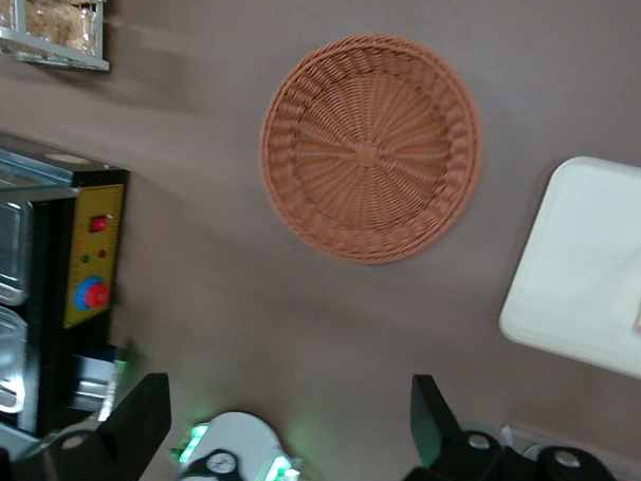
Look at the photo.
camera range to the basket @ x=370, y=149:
58.0 centimetres
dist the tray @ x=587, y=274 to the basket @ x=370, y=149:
34.3 centimetres
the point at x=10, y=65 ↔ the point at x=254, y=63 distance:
43.7 centimetres
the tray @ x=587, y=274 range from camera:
55.2 centimetres
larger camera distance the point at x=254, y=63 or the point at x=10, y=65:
the point at x=10, y=65
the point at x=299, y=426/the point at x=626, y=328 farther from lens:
the point at x=299, y=426
